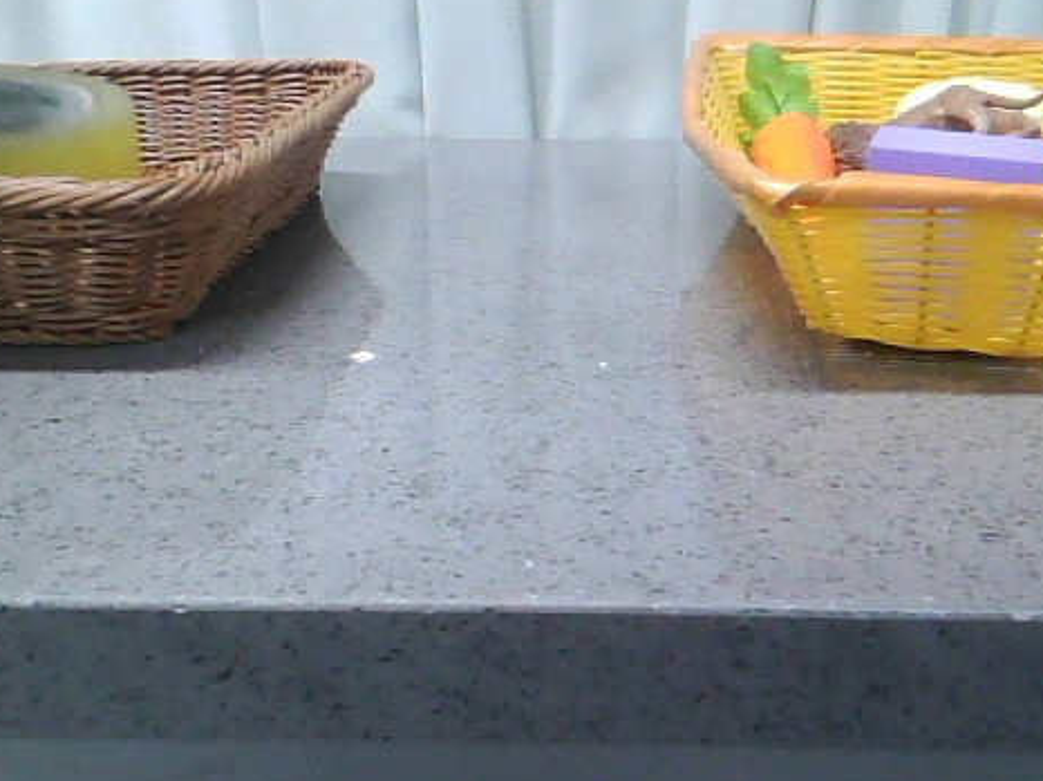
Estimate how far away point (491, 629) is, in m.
0.25
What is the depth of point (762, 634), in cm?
25.2
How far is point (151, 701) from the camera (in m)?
0.26
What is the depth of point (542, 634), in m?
0.25
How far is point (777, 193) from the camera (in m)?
0.33
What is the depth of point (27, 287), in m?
0.38
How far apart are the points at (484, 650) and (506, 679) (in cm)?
1.0
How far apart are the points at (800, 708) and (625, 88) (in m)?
0.66
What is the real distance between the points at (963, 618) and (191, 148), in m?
0.56
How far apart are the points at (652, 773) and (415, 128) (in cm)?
65.4
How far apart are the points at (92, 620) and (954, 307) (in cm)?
27.5
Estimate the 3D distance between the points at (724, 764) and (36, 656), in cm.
17.3
